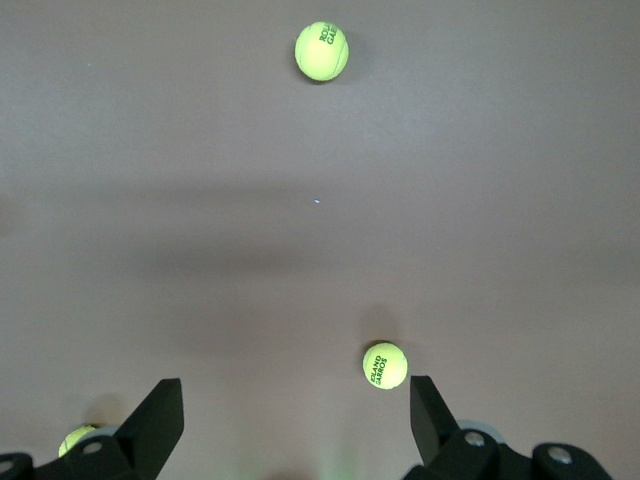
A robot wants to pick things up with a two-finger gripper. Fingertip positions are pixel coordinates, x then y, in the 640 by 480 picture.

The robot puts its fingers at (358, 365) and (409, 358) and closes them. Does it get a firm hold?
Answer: Yes

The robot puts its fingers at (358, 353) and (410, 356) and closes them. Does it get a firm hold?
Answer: Yes

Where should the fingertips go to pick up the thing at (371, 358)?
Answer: [[357, 368], [410, 354]]

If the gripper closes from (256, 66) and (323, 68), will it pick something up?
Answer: No

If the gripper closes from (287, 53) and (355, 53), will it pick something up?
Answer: Yes

